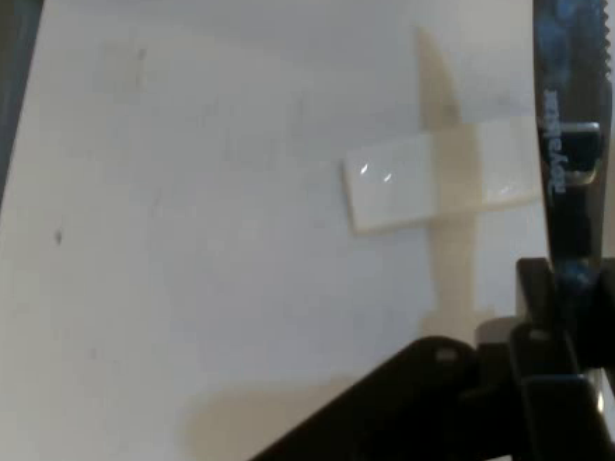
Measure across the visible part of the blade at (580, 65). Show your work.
Actual size ~ 1.3 cm
Opposite edges: (534, 67), (606, 64)
Apparent size = sqrt((606 - 534)**2 + (67 - 64)**2) = 72 px
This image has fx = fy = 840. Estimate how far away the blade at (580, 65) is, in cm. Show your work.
Distance from the camera = focal length * actual size / apparent size = 840 * 1.3 / 72 = 15.2 cm
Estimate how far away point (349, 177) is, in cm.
31.1
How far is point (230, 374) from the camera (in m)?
0.316
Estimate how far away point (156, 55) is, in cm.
33.8
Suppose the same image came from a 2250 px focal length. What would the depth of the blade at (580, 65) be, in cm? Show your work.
Distance from the camera = focal length * actual size / apparent size = 2250 * 1.3 / 72 = 40.6 cm
